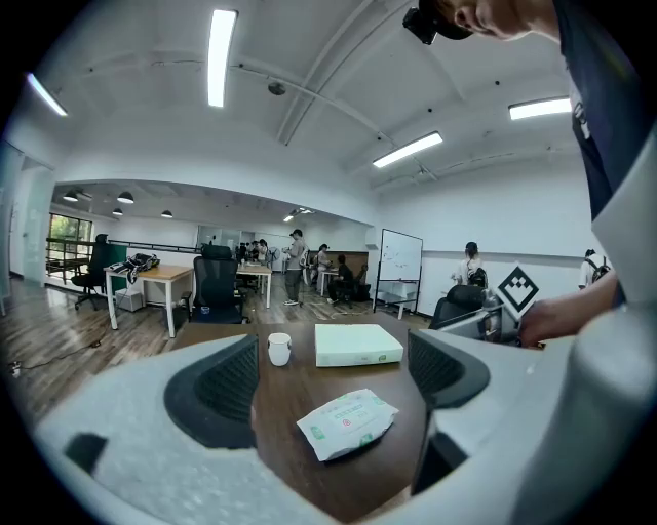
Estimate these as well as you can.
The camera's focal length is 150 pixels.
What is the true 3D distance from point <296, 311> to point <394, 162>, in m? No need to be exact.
Roughly 3.75 meters
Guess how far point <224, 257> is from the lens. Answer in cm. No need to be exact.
Roughly 162 centimeters
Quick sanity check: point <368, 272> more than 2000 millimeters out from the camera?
Yes
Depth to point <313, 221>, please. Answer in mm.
Roughly 5245 millimeters
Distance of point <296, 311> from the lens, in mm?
Roughly 2940 millimeters
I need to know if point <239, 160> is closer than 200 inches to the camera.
Yes
